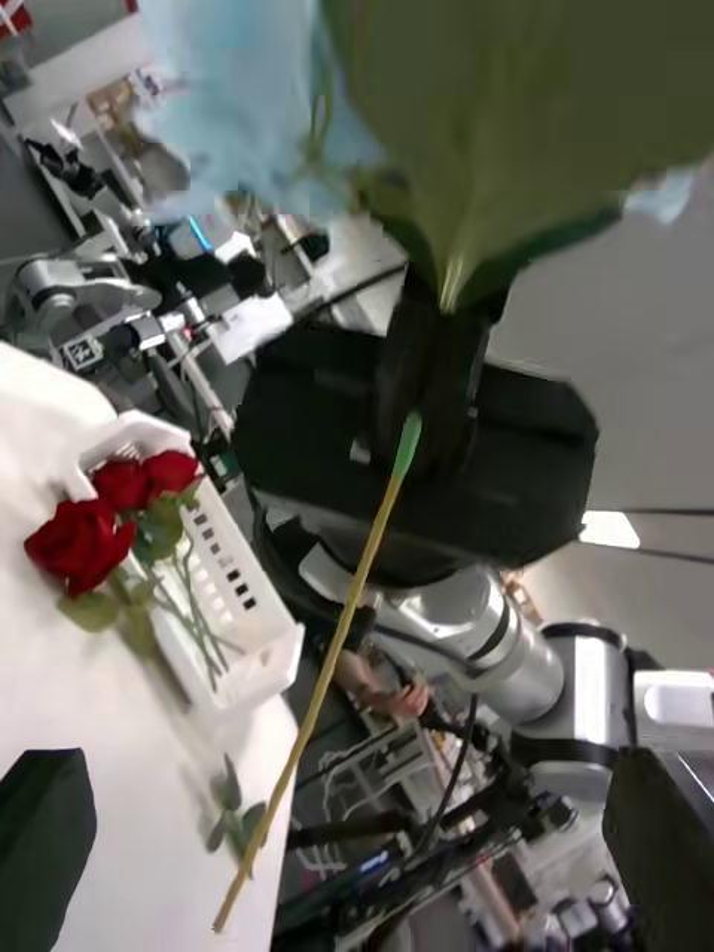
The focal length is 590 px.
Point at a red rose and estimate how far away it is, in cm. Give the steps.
Position in the image: (82, 546)
Endpoints: (52, 573), (112, 509)
Size in the image = √((112 − 52)² + (573 − 509)²) = 88 px
Physical size ≈ 7.7 cm
Depth = focal length × physical size / size in the image = 590 × 7.7 / 88 = 51.6 cm
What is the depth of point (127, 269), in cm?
213.5
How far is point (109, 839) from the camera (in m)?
0.417
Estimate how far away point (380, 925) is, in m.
1.110
